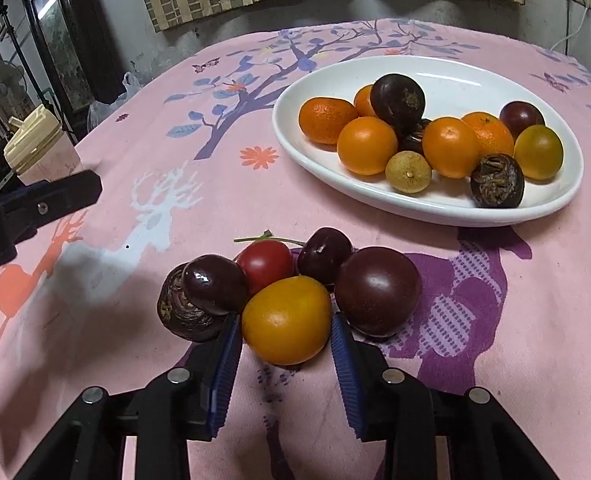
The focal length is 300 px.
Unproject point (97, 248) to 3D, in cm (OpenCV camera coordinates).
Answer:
(-16.8, 0.7, 21.0)

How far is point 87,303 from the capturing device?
0.572ft

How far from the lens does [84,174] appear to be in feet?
0.386

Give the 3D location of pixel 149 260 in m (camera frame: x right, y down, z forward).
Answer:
(-0.102, 0.014, 0.189)

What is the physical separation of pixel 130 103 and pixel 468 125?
550mm

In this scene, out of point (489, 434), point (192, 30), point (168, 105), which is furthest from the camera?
point (192, 30)

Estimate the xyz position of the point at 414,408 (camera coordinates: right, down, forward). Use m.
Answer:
(0.030, 0.042, 0.061)

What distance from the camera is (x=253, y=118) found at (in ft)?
0.933

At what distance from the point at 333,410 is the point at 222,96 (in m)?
0.374

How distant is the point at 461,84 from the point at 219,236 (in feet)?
0.935

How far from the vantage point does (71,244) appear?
0.733 ft

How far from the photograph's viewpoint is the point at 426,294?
0.134m

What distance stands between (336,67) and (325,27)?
366 mm

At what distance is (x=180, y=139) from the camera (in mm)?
296

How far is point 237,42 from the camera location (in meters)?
0.552

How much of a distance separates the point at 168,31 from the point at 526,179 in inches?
58.54

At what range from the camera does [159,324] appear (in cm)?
15.5

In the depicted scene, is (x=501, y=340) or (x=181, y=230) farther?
(x=181, y=230)

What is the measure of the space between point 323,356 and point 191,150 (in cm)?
23.5

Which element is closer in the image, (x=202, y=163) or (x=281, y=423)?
(x=281, y=423)

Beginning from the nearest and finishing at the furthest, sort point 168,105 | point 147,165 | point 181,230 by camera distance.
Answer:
1. point 181,230
2. point 147,165
3. point 168,105

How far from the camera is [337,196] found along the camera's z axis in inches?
7.41

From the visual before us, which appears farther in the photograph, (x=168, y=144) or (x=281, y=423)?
(x=168, y=144)
